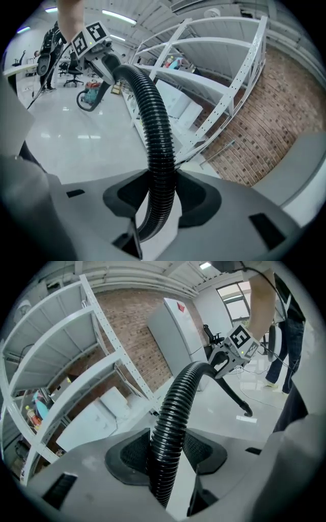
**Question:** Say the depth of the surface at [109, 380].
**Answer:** It's roughly 908mm from the lens.

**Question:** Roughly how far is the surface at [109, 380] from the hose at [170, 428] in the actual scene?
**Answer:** Looks like 1133mm.

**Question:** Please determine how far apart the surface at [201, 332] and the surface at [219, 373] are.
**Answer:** Straight line: 3283mm.

